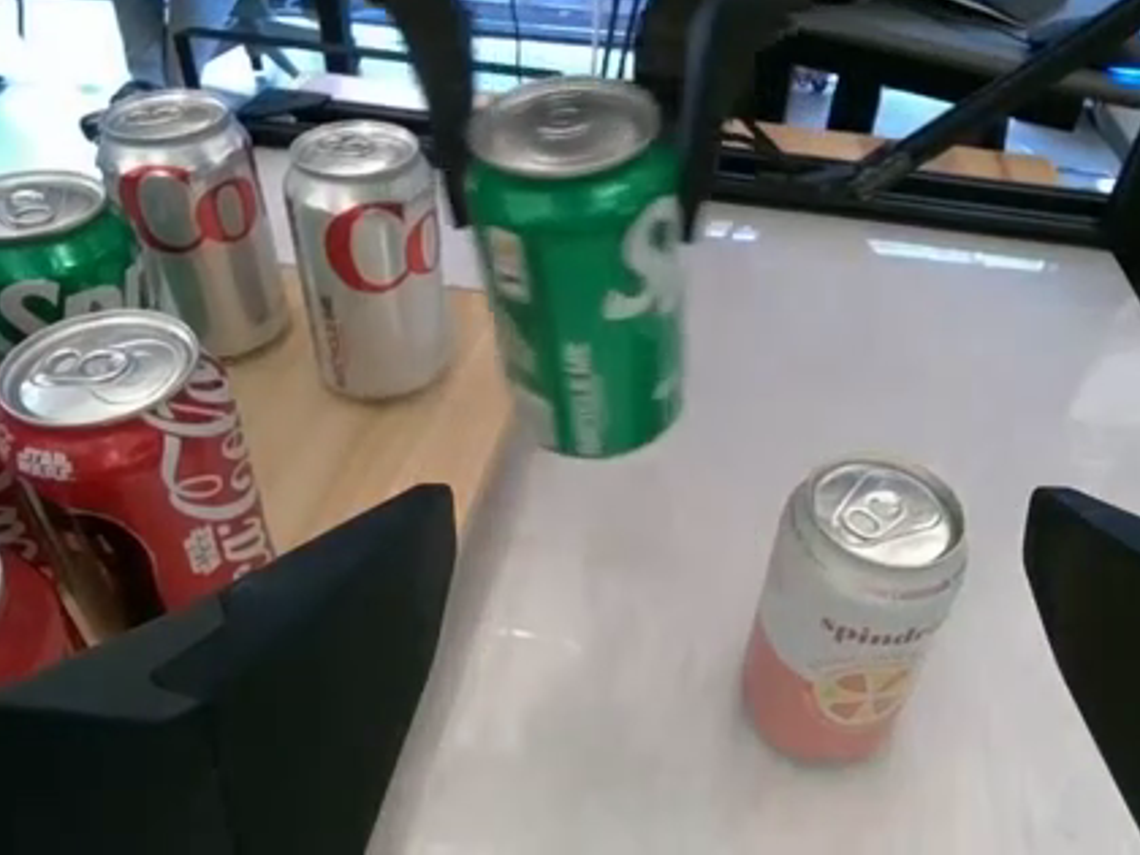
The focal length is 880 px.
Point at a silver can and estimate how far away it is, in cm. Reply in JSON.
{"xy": [362, 177], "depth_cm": 35.8}
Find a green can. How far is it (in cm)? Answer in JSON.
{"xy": [574, 177], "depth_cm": 23.5}
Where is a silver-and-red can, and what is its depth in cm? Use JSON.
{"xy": [115, 394], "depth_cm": 24.5}
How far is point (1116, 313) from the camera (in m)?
0.624
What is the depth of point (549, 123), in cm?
24.8
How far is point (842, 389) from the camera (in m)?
0.536
